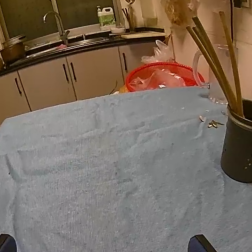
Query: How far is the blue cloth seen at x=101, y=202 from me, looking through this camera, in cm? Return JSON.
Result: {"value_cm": 26.7}
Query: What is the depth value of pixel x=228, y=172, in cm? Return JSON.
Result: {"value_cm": 29.1}
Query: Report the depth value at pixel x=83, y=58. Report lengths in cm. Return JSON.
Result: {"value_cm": 143.4}
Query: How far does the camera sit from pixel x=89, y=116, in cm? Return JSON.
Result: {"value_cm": 50.7}
